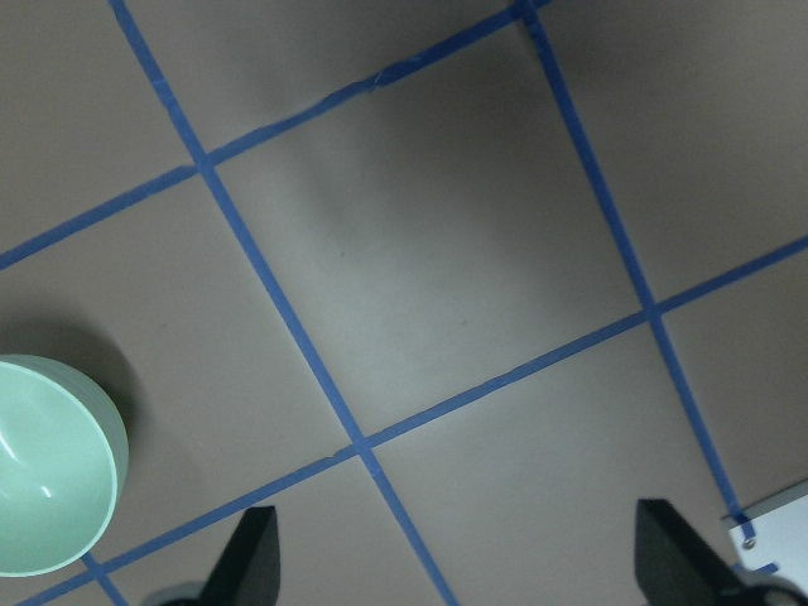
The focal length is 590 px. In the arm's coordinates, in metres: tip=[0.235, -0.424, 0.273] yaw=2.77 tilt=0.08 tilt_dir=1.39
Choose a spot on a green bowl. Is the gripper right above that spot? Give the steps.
Green bowl: pixel (63, 434)
Where the gripper would land: (421, 315)
Error right in the image ≈ -0.263 m
Error up in the image ≈ -0.080 m
Image right, in the arm's axes = (cos(yaw), sin(yaw)) = (cos(2.77), sin(2.77)) = (-0.932, 0.363)
Image up, in the arm's axes = (-sin(yaw), cos(yaw)) = (-0.363, -0.932)
Move = error right × image right + error up × image up = -0.263 × (-0.932, 0.363) + (-0.080) × (-0.363, -0.932) = (0.274, -0.021) m
Target = tip + move = (0.235, -0.424) + (0.274, -0.021) = (0.509, -0.445) m
Length of the move = √(0.274² + (-0.021)²) = 0.275 m
Lined up (within 0.02 m)? 0.275 ≥ 0.02, so no
